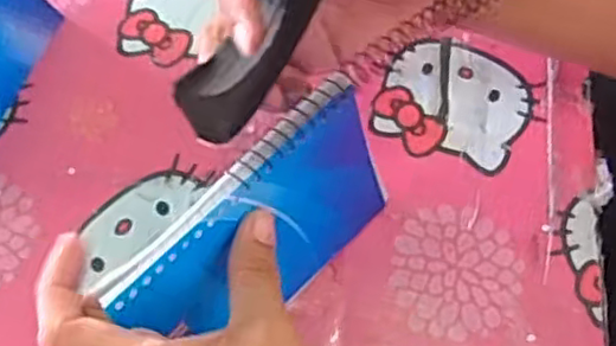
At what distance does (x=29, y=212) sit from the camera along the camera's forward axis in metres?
0.383

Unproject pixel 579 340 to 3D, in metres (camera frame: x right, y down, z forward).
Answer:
(0.124, 0.076, 0.329)

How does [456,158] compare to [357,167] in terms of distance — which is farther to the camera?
[456,158]

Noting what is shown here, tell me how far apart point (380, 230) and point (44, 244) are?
6.39 inches

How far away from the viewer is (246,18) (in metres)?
0.271

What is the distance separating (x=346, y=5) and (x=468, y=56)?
104 mm

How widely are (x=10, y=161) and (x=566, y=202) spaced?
282 mm

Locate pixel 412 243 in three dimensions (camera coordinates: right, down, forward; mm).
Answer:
(51, 34, 360)

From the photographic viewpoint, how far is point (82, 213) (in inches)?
14.98

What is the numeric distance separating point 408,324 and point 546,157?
11.4 centimetres

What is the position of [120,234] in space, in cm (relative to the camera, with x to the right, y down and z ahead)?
(-9.0, 3.0, 37.5)

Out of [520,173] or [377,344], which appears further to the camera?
[520,173]

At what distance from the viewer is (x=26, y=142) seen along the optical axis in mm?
406

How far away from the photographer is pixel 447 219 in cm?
36.5

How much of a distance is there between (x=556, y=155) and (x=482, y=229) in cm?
5.7

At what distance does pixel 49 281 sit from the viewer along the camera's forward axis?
0.276 meters

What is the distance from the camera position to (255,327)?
27.3 cm

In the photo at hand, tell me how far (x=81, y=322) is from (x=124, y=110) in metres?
0.168

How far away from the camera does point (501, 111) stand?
0.394 metres

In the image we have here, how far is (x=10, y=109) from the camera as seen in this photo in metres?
0.415
